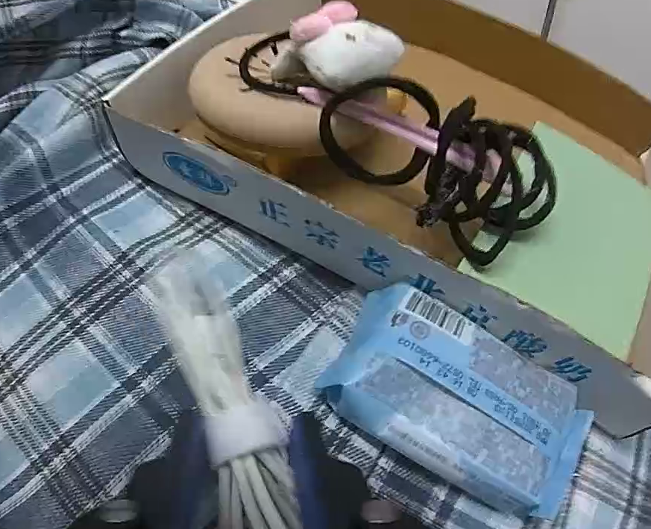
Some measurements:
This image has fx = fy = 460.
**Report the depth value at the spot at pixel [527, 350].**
Close to 13.8cm.

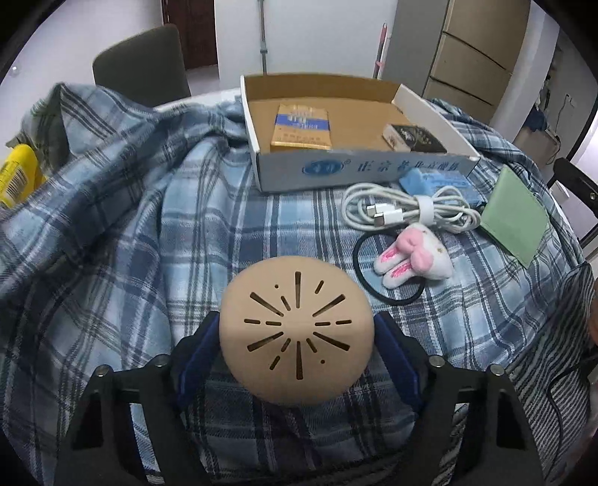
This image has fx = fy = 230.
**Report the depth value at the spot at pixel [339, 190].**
Close to 18.6cm.

